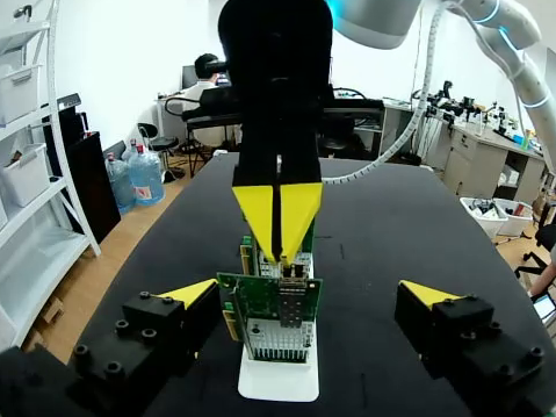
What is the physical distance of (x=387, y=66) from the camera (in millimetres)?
2368

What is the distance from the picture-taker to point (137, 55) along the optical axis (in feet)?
6.165

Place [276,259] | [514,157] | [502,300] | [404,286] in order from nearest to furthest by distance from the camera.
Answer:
1. [404,286]
2. [276,259]
3. [502,300]
4. [514,157]

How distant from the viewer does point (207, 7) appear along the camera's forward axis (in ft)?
7.524

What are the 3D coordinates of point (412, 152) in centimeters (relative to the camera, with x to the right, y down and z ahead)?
(154.4, -63.7, 245.9)

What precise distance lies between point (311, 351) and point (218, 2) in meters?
3.530

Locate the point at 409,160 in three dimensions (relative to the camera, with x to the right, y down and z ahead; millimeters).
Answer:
(1366, -493, 2260)

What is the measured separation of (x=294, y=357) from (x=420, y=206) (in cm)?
45.6

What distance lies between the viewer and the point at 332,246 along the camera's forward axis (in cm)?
39.1

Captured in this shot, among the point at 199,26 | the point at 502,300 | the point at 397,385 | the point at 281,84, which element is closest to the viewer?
the point at 281,84

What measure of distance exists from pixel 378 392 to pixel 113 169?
203.8cm

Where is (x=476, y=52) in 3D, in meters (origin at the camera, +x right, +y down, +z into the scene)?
(2.456, -1.971, 1.831)

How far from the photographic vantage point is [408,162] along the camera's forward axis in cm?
227.1

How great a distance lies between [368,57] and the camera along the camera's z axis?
2360 mm

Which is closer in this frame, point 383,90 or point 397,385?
point 397,385

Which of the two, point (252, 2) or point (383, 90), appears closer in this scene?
point (252, 2)

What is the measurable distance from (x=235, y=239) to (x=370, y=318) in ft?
0.804

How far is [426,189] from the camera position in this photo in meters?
0.558

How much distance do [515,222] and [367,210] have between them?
2042 millimetres

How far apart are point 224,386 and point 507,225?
2.341 m

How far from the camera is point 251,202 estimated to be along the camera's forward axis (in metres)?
0.129

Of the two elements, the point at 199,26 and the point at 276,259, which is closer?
the point at 276,259

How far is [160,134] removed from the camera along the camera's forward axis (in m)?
2.649
